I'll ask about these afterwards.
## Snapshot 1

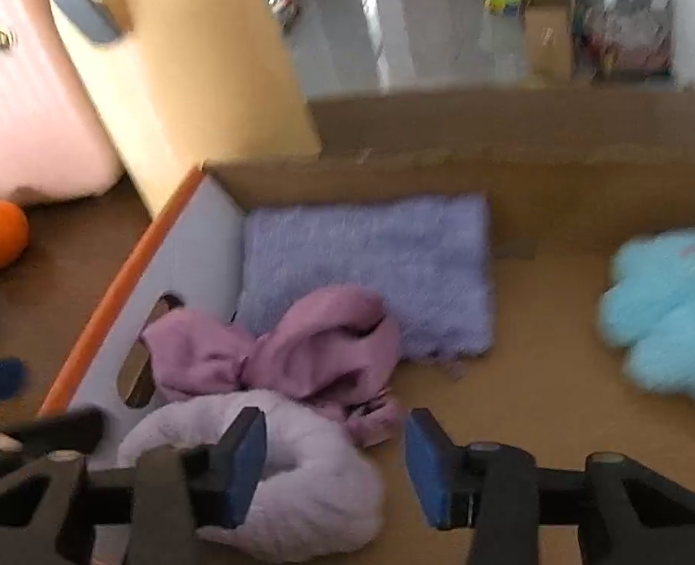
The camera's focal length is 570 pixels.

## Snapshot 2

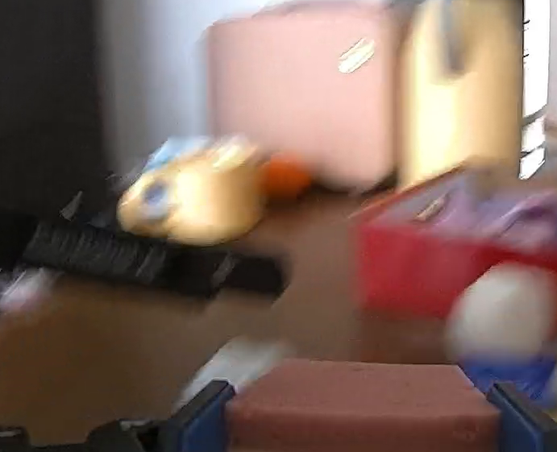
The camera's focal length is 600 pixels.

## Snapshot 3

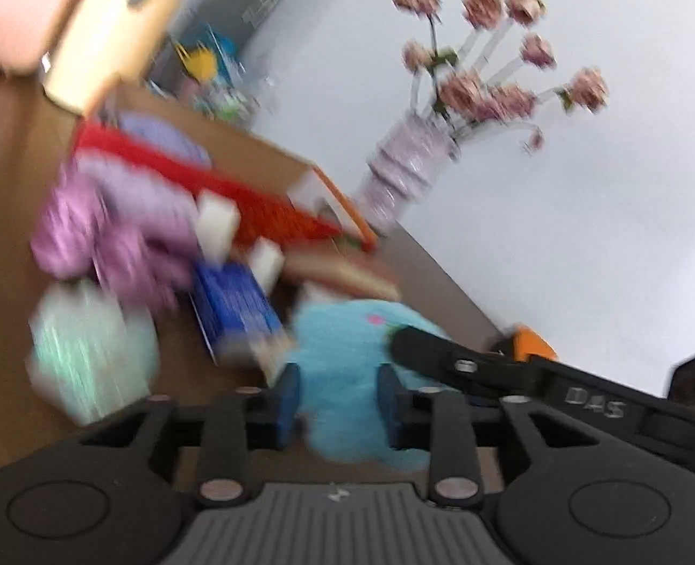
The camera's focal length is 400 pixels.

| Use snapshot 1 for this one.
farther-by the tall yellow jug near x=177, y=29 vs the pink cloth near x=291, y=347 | 2.3 inches. |
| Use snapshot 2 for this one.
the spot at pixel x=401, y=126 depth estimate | 28.7 inches. |
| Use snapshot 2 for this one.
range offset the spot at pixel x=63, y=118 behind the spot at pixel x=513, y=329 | 14.1 inches. |
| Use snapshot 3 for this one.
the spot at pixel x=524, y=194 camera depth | 31.6 inches. |
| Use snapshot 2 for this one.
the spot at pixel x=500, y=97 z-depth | 24.0 inches. |
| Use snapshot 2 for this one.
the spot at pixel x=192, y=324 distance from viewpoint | 17.5 inches. |
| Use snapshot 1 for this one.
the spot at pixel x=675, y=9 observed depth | 57.7 inches. |
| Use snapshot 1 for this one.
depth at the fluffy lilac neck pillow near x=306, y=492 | 7.6 inches. |
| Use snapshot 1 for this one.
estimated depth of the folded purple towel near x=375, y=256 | 11.3 inches. |
